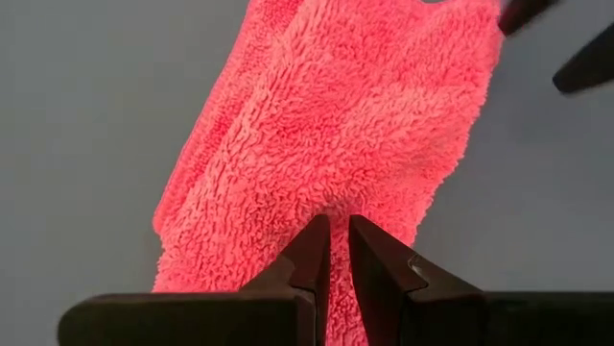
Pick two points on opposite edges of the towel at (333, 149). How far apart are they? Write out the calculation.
Physical size ≈ 9.2 cm
Edge pixels: (210, 95), (434, 193)
Apparent size = √((434 − 210)² + (193 − 95)²) = 244 px
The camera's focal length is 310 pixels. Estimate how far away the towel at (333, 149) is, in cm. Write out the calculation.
Distance from the camera = focal length × physical size / apparent size = 310 × 9.2 / 244 = 11.7 cm
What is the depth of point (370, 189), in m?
0.108
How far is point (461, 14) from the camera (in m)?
0.110
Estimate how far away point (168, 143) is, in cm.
13.1
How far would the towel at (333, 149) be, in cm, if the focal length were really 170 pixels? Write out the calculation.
Distance from the camera = focal length × physical size / apparent size = 170 × 9.2 / 244 = 6.4 cm
